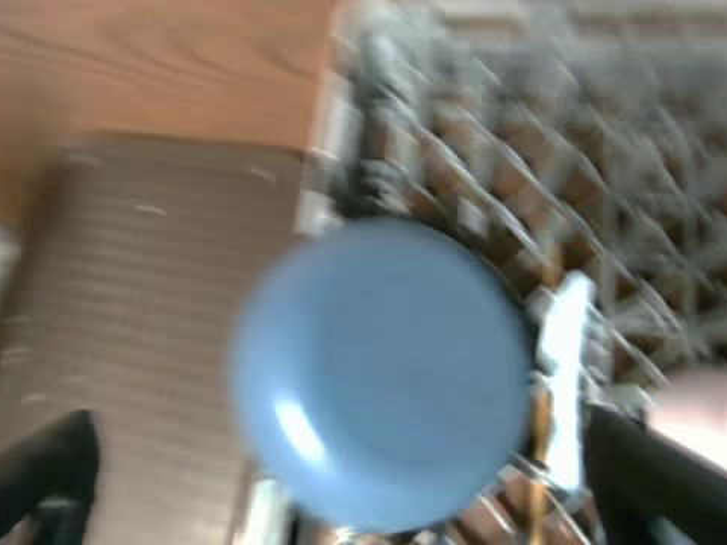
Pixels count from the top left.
<question>Work out how far the spot at pixel (291, 90) is from the camera's viewpoint.
A: 877 millimetres
B: 486 millimetres</question>
<answer>B</answer>
<question>What distance is there between the spot at pixel (502, 220) and the spot at pixel (249, 520)?
A: 872 millimetres
B: 317 millimetres
C: 526 millimetres</question>
<answer>B</answer>
<question>Next, the distance between the spot at pixel (382, 233) and the spot at pixel (321, 347).
A: 361 millimetres
B: 171 millimetres
C: 81 millimetres
D: 38 millimetres</question>
<answer>C</answer>
<question>what is distance between the spot at pixel (583, 146) and the spot at pixel (621, 323)
A: 283 millimetres
B: 149 millimetres</question>
<answer>B</answer>
